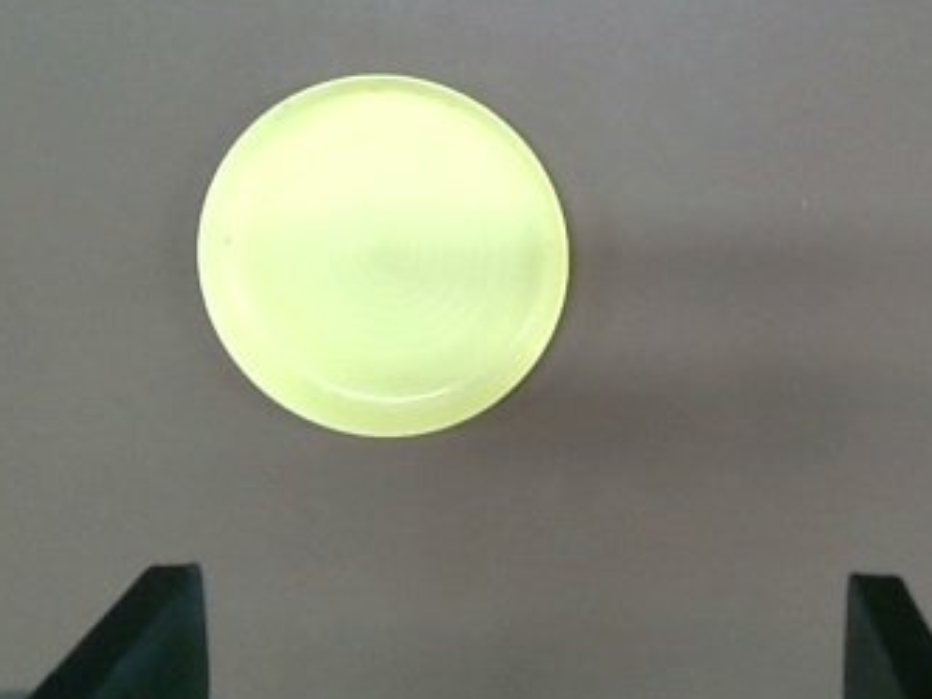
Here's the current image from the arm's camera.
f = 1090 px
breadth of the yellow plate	18.9 centimetres.
